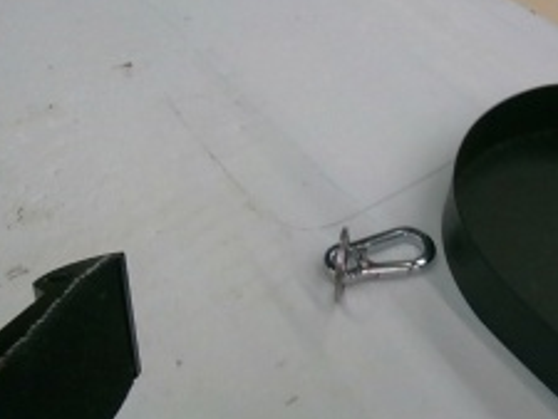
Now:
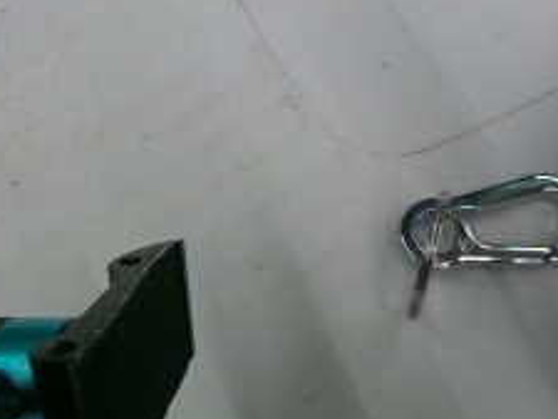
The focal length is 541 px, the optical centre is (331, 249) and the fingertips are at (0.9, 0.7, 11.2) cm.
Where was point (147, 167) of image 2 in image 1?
[161, 247]
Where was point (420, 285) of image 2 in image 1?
[339, 289]
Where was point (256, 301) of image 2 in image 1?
[240, 313]
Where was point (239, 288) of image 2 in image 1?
[228, 307]
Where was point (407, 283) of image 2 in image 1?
[332, 291]
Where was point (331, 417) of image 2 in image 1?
[294, 373]
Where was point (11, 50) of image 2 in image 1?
[64, 191]
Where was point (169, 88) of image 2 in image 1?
[172, 204]
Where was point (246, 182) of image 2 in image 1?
[226, 250]
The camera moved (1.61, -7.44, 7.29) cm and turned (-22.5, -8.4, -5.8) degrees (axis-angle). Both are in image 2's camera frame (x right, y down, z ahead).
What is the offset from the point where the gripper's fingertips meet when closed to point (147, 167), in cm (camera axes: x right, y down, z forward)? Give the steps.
In image 1: (161, 247)
Lens distortion: small
Corrected for the turn = (161, 247) rotated by (22.5, 8.4, 5.8) degrees = (247, 12)
Shift in y = 12 - 167 = -155 px
Pixels from centre = 12 - 249 = -237 px
Depth = (focal length * move down - pixels from centre * move ahead) / shift = (541 * (-7.44) - (-237) * 7.29) / (-155) = (-4025.04 - (-1727.73)) / (-155) = -2297.31 / (-155) = 14.8 cm
Right of the camera = (x - centre x) * depth / focal length = (147 - 331) * 14.8 / 541 = -5.0 cm
Down from the camera = (y - centre y) * depth / focal length = (167 - 249) * 14.8 / 541 = -2.2 cm
Offset = (right, down, depth) - fingertips = (-5.0, -2.2, 14.8) - (0.9, 0.7, 11.2) = (-5.9, -2.9, 3.6) cm
If I closed now, would that point be between the fingertips? no
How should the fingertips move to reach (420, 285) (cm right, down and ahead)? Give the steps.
In image 1: (339, 289)
Lens distortion: small
Corrected for the turn = (339, 289) rotated by (22.5, 8.4, 5.8) degrees = (429, 74)
Shift in y = 74 - 285 = -211 px
Pixels from centre = 74 - 249 = -175 px
Depth = (focal length * move down - pixels from centre * move ahead) / shift = (541 * (-7.44) - (-175) * 7.29) / (-211) = (-4025.04 - (-1275.75)) / (-211) = -2749.29 / (-211) = 13.0 cm
Right of the camera = (x - centre x) * depth / focal length = (420 - 331) * 13.0 / 541 = 2.1 cm
Down from the camera = (y - centre y) * depth / focal length = (285 - 249) * 13.0 / 541 = 0.9 cm
Offset = (right, down, depth) - fingertips = (2.1, 0.9, 13.0) - (0.9, 0.7, 11.2) = (1.2, 0.2, 1.8) cm
If I closed now, would that point be between the fingertips? no
